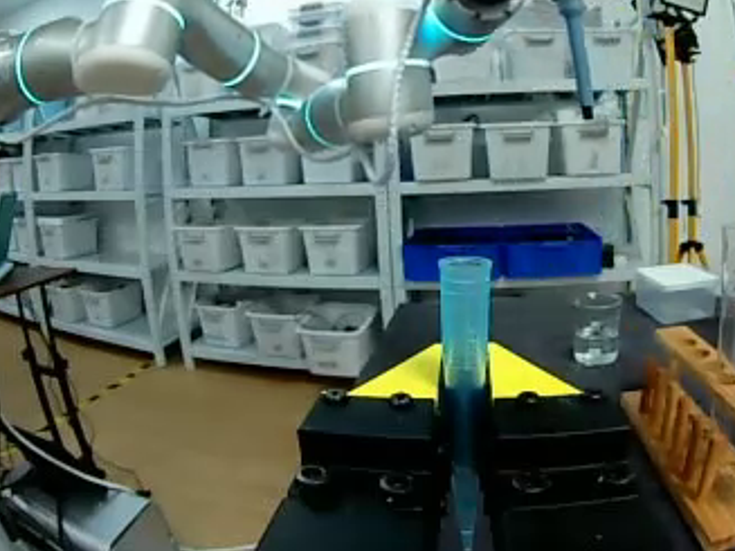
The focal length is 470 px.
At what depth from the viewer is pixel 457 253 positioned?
1.929 meters

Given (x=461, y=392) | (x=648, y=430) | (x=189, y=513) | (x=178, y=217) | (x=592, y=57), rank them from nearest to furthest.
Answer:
(x=461, y=392) → (x=648, y=430) → (x=189, y=513) → (x=592, y=57) → (x=178, y=217)

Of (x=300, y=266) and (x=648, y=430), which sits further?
(x=300, y=266)

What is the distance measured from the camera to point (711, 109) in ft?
6.562

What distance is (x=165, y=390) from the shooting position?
220.3cm

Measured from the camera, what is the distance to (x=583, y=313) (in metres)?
0.547

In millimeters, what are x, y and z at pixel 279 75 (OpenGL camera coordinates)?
(-144, 297, -676)

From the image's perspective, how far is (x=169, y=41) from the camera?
51.4 centimetres

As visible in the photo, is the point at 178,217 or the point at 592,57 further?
the point at 178,217

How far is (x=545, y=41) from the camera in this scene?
5.694 ft

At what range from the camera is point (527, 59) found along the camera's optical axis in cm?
178.4

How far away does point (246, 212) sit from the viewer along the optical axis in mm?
2716

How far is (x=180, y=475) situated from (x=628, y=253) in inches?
88.70

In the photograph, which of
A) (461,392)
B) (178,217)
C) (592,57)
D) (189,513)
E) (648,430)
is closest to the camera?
(461,392)

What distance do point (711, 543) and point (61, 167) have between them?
3252 millimetres

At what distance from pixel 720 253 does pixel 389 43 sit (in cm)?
259.1

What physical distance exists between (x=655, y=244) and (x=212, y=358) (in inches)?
92.14

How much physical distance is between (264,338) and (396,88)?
2001 millimetres

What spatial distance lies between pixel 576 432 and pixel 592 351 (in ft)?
1.738

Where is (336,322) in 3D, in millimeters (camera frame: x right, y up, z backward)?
(-162, -238, -2386)

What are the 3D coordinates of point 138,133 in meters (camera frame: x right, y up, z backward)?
(-1.259, 0.672, -2.255)

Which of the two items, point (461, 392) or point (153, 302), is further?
point (153, 302)

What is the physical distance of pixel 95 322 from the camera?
8.849 feet
